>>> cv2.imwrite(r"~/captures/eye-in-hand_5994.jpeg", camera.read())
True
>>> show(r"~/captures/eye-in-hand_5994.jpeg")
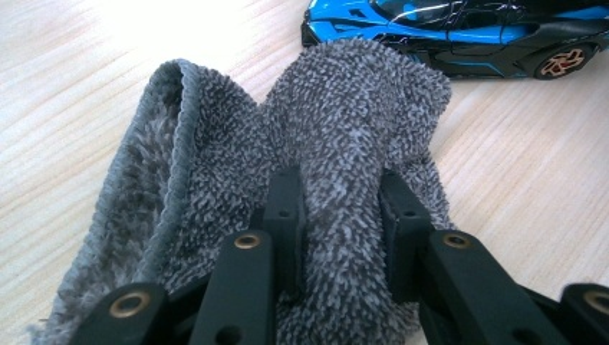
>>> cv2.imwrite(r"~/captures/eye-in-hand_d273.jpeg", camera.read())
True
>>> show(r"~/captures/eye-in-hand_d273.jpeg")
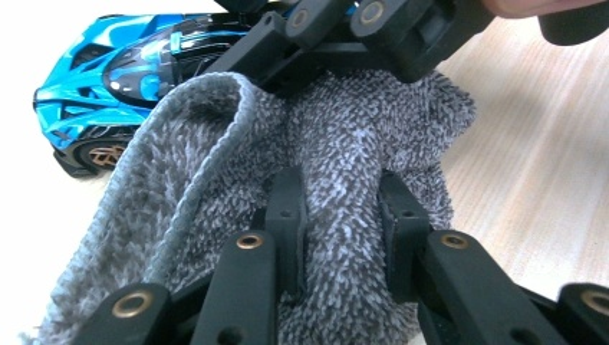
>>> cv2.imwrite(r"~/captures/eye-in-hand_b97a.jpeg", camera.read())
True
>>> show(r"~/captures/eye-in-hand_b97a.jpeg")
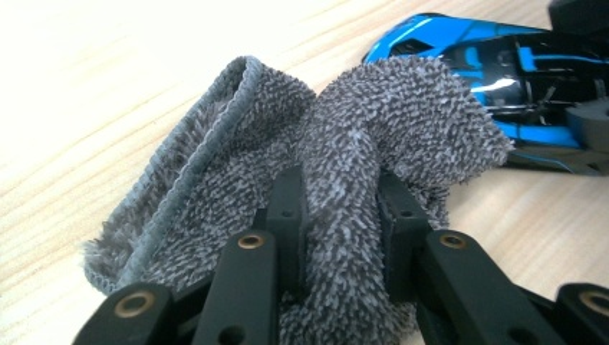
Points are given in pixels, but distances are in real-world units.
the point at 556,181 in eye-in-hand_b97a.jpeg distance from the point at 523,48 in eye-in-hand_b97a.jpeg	6.1 cm
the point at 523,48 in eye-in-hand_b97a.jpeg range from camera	12.7 cm
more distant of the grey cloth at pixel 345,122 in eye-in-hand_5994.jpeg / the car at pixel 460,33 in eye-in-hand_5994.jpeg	the car
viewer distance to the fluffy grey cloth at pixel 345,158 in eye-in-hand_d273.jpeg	7.4 cm
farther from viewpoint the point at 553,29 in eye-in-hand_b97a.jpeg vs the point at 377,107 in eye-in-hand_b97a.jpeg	the point at 553,29 in eye-in-hand_b97a.jpeg
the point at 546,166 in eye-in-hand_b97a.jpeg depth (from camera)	13.3 cm
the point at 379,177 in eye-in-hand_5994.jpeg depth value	7.8 cm
